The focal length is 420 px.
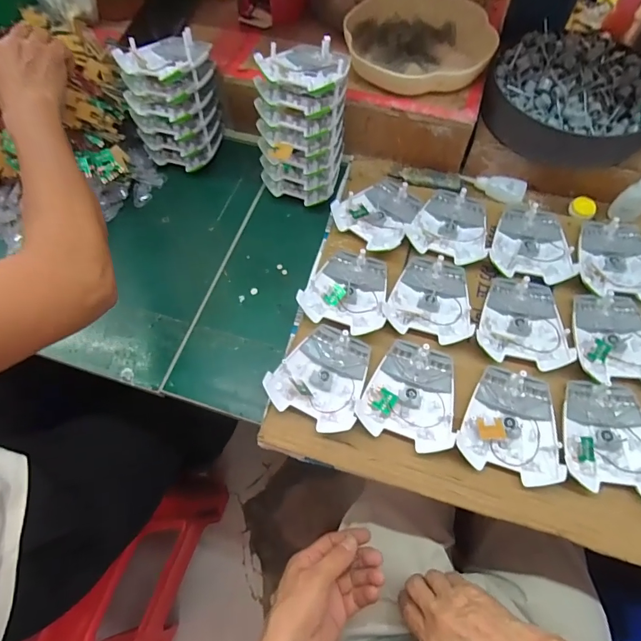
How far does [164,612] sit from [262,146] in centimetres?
91.9

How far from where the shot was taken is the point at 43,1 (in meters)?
0.60

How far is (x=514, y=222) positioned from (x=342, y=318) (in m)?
0.27

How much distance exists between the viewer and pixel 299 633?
36.7cm

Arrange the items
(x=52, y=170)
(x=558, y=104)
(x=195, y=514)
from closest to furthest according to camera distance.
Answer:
(x=52, y=170) → (x=558, y=104) → (x=195, y=514)

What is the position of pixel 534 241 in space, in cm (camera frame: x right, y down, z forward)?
(26.7, -9.8, 51.7)

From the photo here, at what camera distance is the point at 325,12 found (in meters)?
0.61

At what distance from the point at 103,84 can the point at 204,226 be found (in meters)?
0.23

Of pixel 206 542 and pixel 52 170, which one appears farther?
pixel 206 542

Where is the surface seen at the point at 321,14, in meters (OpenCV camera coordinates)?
(0.001, -0.452, 0.613)

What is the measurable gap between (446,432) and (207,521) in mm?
791

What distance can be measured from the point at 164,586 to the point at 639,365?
92.0 cm

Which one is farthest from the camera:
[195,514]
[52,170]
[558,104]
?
[195,514]

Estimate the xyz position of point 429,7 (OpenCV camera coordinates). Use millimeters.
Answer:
(154, -442, 587)

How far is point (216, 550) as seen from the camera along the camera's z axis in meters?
1.02

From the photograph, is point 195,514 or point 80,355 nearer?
point 80,355

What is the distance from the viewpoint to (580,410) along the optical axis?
441mm

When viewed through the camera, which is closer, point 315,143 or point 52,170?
point 52,170

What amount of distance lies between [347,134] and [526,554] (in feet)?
2.03

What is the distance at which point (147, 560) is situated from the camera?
1036 mm

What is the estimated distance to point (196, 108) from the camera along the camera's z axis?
541mm

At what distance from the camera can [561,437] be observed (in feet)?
1.37

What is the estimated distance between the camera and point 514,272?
50.4 centimetres
